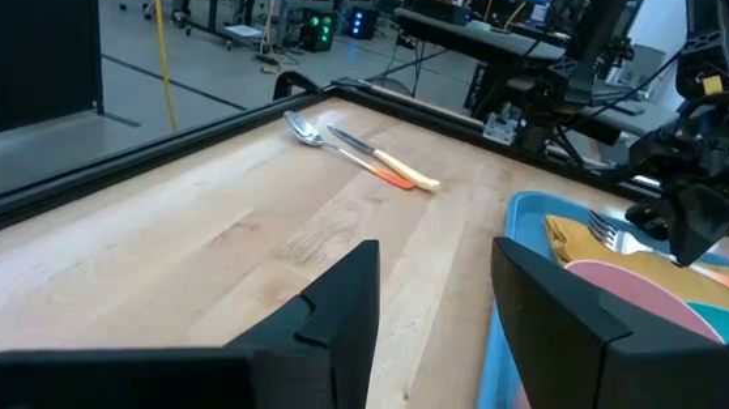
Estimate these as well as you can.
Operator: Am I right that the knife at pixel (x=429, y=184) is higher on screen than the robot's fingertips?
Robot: Yes.
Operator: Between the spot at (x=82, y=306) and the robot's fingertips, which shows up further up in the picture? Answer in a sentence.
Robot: In the picture, the robot's fingertips appear further up.
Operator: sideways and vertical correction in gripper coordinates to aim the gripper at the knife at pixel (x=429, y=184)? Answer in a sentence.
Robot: The gripper should go 3 cm to the right and 13 cm down.
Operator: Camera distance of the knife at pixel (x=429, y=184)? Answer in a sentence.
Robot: The distance from the camera to the knife at pixel (x=429, y=184) is 53 cm.
